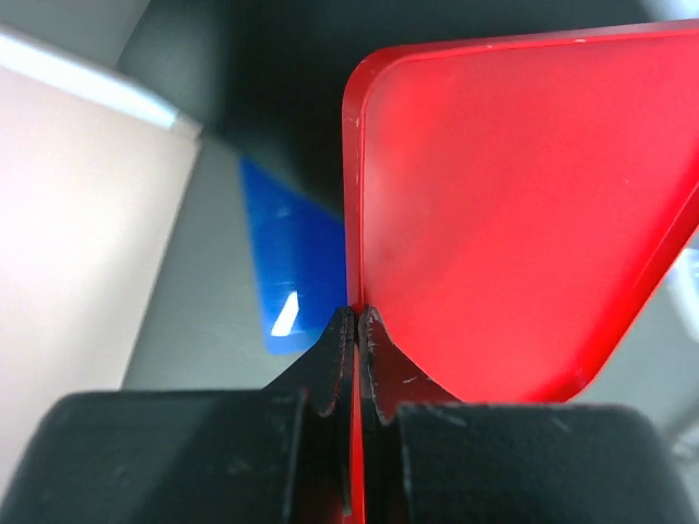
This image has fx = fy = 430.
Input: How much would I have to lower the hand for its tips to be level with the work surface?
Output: I'd estimate 10cm.
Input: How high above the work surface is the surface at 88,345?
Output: Its height is 0cm.
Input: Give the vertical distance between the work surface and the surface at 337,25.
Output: It's 2cm up.
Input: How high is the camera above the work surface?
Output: The camera is at 22cm.
